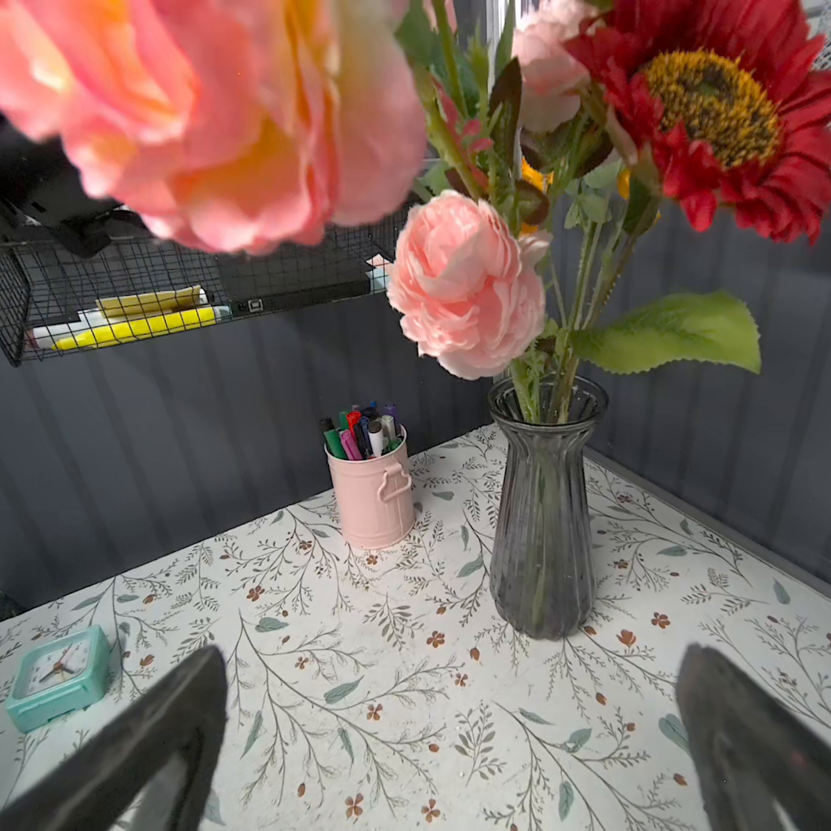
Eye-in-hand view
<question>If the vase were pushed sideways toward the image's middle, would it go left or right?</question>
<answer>left</answer>
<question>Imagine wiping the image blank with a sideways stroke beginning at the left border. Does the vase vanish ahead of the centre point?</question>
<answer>no</answer>
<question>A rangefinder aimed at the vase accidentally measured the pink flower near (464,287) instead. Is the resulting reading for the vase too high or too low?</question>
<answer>too low</answer>
